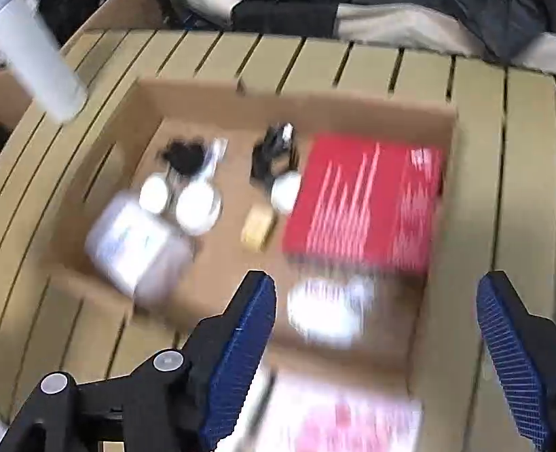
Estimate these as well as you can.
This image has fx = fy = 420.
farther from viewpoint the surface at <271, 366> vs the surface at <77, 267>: the surface at <77, 267>
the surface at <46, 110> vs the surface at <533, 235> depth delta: 7.3 inches
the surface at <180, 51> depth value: 19.7 inches
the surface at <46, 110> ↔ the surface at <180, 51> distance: 7.9 inches
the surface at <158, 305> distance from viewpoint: 13.8 inches
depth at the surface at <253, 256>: 13.8 inches
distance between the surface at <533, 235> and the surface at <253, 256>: 9.2 inches
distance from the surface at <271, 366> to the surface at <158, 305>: 4.5 inches
